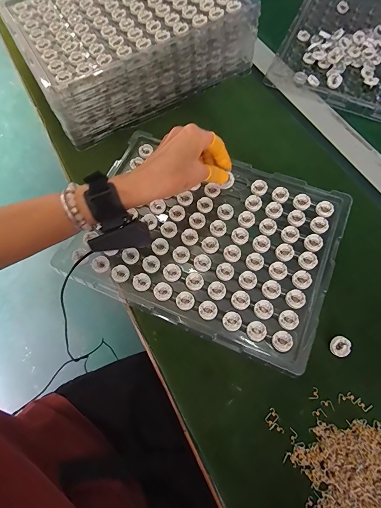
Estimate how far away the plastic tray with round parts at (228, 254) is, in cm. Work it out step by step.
Endpoints: (75, 270), (305, 369)
True size ≈ 34.6 cm
Size in pixels = √((305 - 75)² + (369 - 270)²) = 250 px
Focal length ≈ 300 px
Depth = focal length × true size / size in pixels = 300 × 34.6 / 250 = 41.5 cm
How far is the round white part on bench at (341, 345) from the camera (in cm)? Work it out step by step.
Endpoints: (329, 346), (351, 346)
True size ≈ 2.7 cm
Size in pixels = 351 - 329 = 22 px
Depth = focal length × true size / size in pixels = 300 × 2.7 / 22 = 36.8 cm
